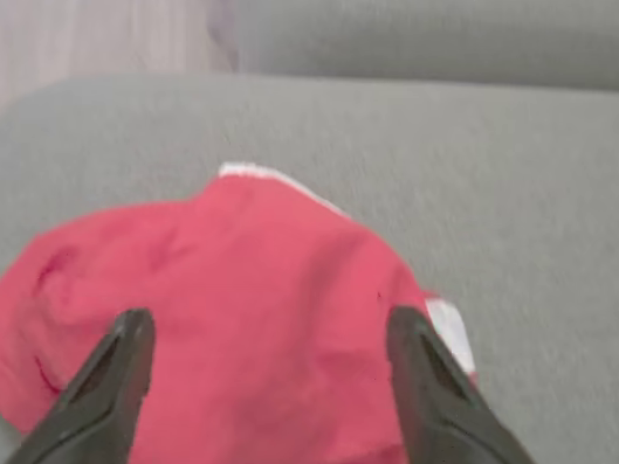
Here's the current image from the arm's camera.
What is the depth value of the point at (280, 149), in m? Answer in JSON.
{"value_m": 0.422}

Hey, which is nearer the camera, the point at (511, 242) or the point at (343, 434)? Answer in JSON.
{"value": "point at (343, 434)"}

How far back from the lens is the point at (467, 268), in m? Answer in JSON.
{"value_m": 0.401}

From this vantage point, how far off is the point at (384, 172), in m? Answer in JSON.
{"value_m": 0.427}

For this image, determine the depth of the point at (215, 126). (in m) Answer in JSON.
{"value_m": 0.410}

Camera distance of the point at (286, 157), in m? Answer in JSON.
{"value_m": 0.423}

